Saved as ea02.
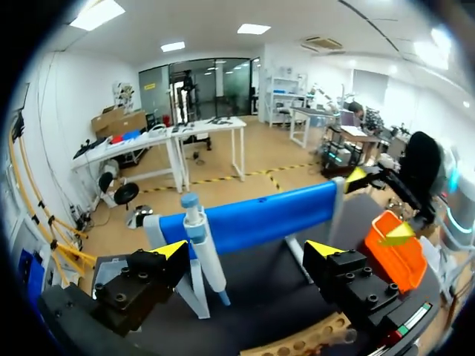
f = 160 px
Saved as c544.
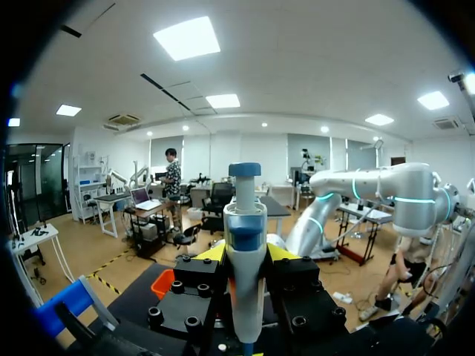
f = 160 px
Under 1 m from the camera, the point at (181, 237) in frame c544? no
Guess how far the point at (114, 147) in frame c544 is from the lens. 3.66 m
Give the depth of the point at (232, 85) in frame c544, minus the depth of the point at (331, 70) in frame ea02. -1.59 m
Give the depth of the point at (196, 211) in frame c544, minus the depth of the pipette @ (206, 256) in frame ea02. 3.40 m
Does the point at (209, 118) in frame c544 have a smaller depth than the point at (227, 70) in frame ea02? yes
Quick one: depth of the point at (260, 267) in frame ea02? 0.38 m
